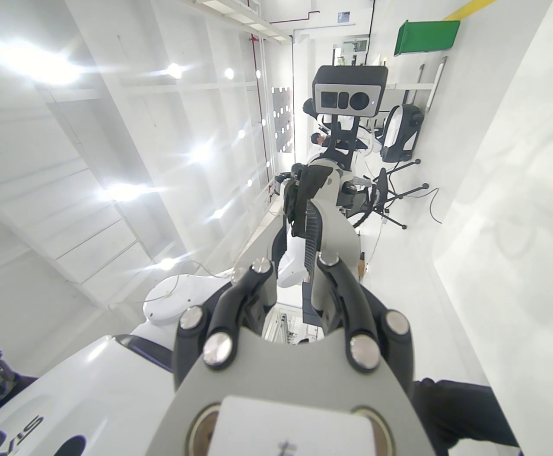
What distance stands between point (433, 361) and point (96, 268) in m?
4.022

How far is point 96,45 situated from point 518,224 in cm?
414.6

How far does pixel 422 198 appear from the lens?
2.087 meters

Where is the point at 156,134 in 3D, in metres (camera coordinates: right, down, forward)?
(-2.239, -1.296, 3.155)

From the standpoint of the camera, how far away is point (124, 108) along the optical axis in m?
2.739

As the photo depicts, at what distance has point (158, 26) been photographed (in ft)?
10.034

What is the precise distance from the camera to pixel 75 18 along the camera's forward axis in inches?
87.75

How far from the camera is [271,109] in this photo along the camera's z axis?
606.5 centimetres

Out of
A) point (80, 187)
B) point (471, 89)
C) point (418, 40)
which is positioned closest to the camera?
point (471, 89)

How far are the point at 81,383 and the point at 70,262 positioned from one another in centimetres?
335.1

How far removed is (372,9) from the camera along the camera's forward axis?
4400mm

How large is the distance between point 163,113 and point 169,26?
1.443m

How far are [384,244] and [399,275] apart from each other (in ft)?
2.746

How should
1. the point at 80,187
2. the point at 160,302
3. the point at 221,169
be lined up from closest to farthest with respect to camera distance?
the point at 160,302, the point at 80,187, the point at 221,169

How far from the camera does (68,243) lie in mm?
2404

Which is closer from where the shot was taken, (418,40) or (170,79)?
(418,40)

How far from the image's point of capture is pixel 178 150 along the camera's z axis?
3507mm

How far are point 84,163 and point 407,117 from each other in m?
4.023

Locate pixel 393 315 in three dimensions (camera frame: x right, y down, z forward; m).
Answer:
(0.037, 0.037, 0.071)

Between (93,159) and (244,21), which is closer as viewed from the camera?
(93,159)

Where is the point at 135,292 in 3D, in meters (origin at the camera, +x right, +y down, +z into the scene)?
(-2.572, 1.299, 3.142)

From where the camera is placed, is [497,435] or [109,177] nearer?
[497,435]

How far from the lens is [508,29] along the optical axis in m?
1.163
